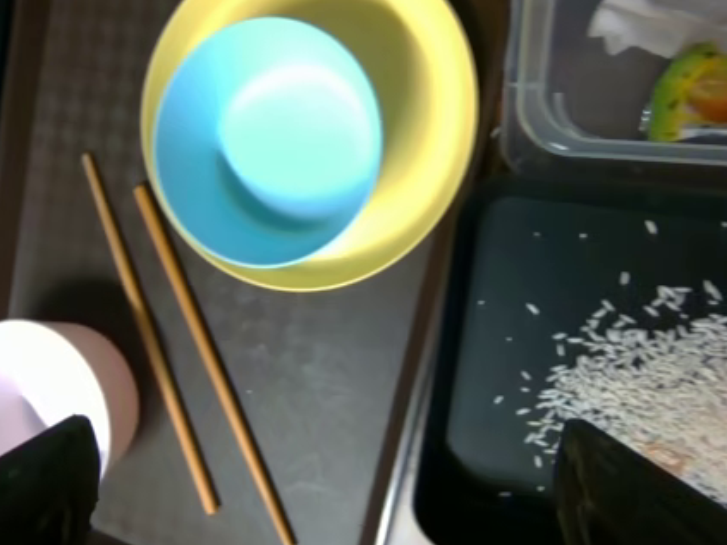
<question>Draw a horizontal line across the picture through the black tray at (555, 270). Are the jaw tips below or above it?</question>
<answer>Below.</answer>
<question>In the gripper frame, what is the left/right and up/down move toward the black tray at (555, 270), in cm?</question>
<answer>Right 11.8 cm and down 4.9 cm.</answer>
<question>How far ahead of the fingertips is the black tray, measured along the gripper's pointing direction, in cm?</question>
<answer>18.2 cm.</answer>
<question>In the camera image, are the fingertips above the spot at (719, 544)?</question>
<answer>Yes.</answer>
